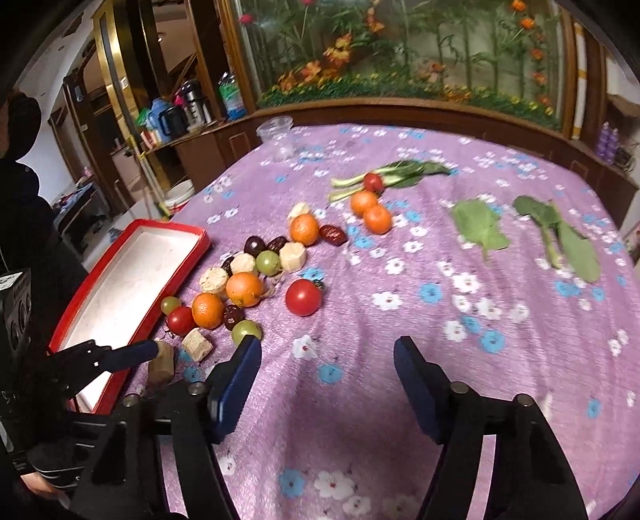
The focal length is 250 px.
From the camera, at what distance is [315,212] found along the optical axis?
32.7cm

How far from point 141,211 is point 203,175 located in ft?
5.634

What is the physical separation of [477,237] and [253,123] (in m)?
1.437

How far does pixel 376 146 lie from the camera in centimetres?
46.8

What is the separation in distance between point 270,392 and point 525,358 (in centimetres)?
21.9

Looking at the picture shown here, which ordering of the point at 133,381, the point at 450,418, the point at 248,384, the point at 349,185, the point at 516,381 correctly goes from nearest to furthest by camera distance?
the point at 450,418, the point at 248,384, the point at 516,381, the point at 133,381, the point at 349,185

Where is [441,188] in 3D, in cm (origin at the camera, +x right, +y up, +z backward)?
(17.4, 13.2, -32.9)

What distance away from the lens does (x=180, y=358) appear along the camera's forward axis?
204 mm

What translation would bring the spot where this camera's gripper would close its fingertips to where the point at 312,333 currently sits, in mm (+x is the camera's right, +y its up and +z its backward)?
(-13, -13, -77)

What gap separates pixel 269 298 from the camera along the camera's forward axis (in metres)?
0.239

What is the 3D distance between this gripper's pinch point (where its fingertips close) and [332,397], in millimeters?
67

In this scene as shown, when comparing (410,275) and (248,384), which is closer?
(248,384)

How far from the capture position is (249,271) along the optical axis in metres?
0.251

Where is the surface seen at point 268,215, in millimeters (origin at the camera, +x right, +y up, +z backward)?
(-83, 86, -339)

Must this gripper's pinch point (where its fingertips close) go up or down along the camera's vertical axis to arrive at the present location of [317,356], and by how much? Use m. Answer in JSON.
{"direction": "down", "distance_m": 0.029}

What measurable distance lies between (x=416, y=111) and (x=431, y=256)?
107.0 centimetres

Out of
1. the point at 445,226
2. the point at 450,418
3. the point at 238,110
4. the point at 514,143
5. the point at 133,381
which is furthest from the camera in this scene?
the point at 238,110

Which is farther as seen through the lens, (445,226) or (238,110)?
(238,110)

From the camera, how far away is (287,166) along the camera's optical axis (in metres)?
0.457

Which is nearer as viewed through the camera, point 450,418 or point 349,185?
point 450,418

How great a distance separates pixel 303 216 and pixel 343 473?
0.250 meters

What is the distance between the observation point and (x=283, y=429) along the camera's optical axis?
15.5 cm

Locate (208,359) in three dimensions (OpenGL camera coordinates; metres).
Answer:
(-0.111, -0.079, -0.203)

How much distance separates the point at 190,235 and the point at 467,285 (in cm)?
35.6

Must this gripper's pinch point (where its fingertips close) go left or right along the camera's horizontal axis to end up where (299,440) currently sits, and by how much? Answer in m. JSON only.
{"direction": "left", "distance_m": 0.021}

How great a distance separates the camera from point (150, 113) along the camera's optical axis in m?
1.098

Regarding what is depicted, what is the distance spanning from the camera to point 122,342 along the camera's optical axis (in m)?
0.220
